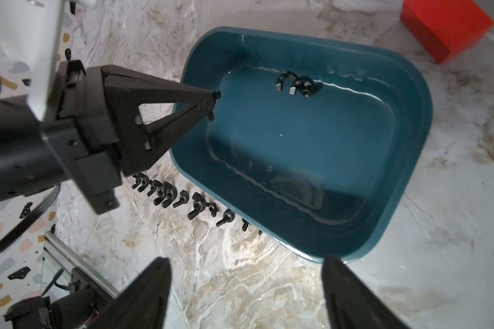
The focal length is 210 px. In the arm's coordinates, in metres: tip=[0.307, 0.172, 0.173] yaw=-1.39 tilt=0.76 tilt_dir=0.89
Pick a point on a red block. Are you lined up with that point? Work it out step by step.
Red block: pixel (445, 16)
Where the gripper would land if lowered straight down: (323, 210)
Offset right in the picture ≈ 0.101 m
Offset up in the picture ≈ 0.152 m
Picture right, in the arm's axes = (cos(yaw), sin(yaw)) = (cos(-1.39), sin(-1.39)) = (0.180, -0.984)
Picture up, in the arm's axes = (-sin(yaw), cos(yaw)) = (0.984, 0.180)
Move = offset right × picture right + offset up × picture up = 0.101 × (0.180, -0.984) + 0.152 × (0.984, 0.180) = (0.168, -0.072) m
Target = tip + move = (0.307, 0.172) + (0.168, -0.072) = (0.475, 0.100) m
Length of the move = √(0.168² + (-0.072)²) = 0.183 m
Lined up (within 0.02 m)? 0.183 ≥ 0.02, so no
